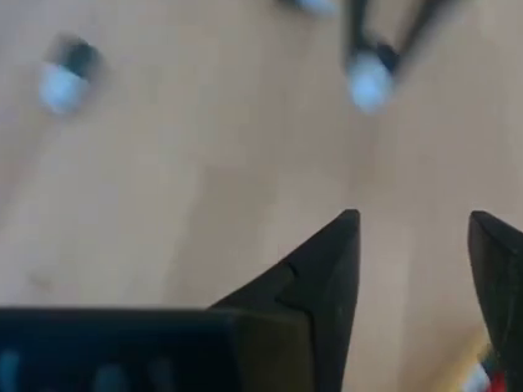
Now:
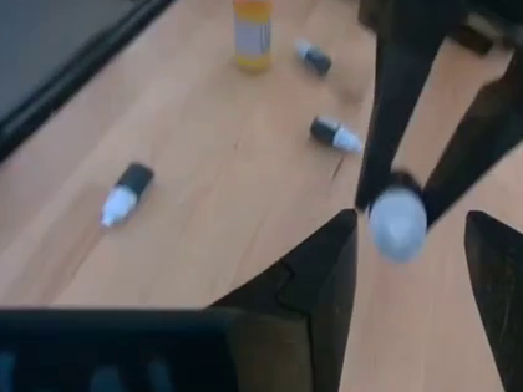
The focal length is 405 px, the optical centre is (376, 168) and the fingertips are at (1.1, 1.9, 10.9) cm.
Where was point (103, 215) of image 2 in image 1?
[44, 99]
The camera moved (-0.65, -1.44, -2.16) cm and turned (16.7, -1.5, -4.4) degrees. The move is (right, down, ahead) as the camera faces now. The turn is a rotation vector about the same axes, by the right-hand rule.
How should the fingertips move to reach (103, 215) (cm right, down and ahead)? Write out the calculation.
In image 1: (44, 99)
Lens distortion: small
Corrected for the turn = (44, 99) rotated by (-16.7, 1.5, 4.4) degrees = (68, 194)
Shift in x = 68 − 103 = -35 px
Pixels from centre = 68 − 376 = -308 px
Depth = (focal length × move right − pixels from centre × move ahead) / shift = (405 × (-0.65) − (-308) × (-2.16)) / (-35) = (-263.25 − 665.28) / (-35) = -928.53 / (-35) = 26.5 cm
Right of the camera ≈ -18.0 cm
Down from the camera ≈ 3.2 cm
Offset = (right, down, depth) − fingertips = (-18.0, 3.2, 26.5) − (1.1, 1.9, 10.9) = (-19.1, 1.3, 15.6) cm
Would closing now pinch that exact spot? no
